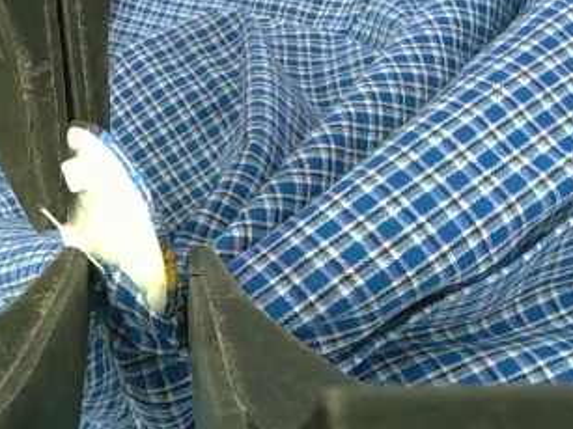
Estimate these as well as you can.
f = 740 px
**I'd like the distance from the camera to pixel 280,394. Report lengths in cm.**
7.7 cm.

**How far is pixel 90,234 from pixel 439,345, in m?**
0.087 m.

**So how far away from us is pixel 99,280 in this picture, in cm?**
14.6 cm.

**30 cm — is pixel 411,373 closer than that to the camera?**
Yes.

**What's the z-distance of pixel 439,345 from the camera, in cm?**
18.1 cm.

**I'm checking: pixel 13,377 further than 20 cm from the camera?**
No.

